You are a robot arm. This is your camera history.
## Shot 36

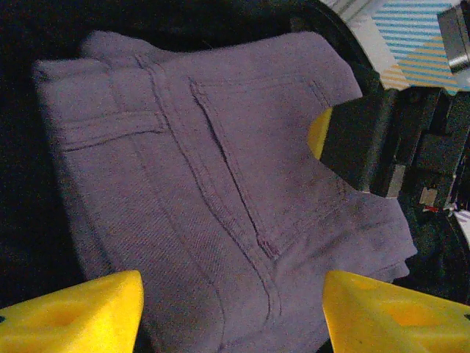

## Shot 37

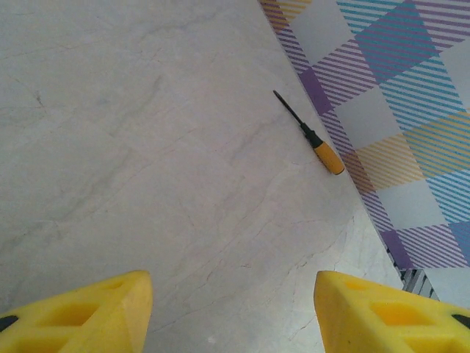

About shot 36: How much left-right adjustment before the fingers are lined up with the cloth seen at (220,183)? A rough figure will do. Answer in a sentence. Lining my fingers up with the cloth seen at (220,183) takes a sideways move of 7 mm left.
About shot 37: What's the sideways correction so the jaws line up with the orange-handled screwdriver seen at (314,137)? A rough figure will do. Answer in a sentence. The horizontal offset in the image from the tool tip to the orange-handled screwdriver seen at (314,137) is 127 mm right.
